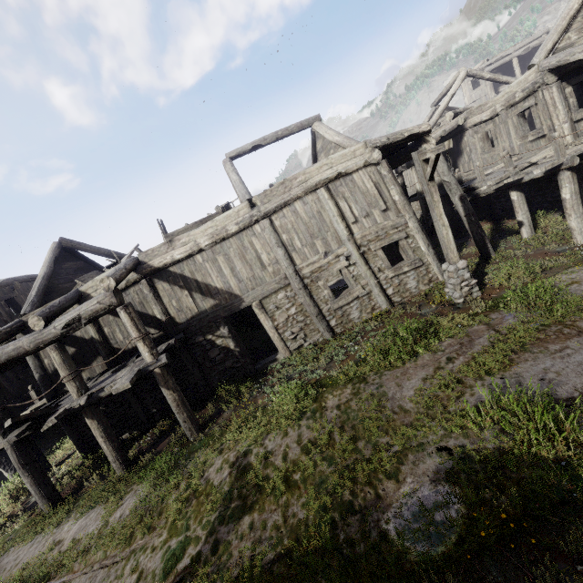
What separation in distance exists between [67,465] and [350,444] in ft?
37.6

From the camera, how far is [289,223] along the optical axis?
10555 millimetres

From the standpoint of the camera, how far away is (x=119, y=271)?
8688 millimetres

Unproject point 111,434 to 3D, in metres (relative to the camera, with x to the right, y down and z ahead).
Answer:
(-5.36, 4.27, 8.68)

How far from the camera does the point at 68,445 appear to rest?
12539 mm

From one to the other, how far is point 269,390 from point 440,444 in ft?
17.9

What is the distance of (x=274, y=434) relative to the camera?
711 centimetres

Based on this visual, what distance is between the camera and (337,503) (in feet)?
15.9

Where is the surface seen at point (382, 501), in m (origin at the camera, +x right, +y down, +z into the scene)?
(1.41, 3.28, 4.55)

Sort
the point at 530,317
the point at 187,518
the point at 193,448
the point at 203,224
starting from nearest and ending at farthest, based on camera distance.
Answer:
the point at 187,518 → the point at 530,317 → the point at 193,448 → the point at 203,224

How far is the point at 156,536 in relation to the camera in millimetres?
5891

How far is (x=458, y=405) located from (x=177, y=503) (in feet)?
20.5

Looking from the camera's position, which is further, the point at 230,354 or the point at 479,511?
the point at 230,354

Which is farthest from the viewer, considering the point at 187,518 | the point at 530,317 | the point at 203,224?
the point at 203,224

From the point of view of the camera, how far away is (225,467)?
6.83 metres

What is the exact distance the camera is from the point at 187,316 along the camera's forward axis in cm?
1059

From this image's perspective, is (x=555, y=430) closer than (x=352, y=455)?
Yes

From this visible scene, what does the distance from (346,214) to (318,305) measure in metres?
3.49

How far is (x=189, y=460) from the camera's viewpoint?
772cm

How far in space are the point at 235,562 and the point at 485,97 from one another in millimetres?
41028

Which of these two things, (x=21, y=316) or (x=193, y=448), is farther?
(x=21, y=316)

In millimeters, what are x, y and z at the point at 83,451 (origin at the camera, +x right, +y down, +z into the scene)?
(-7587, 5827, 10625)

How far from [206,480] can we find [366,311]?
7.44 metres
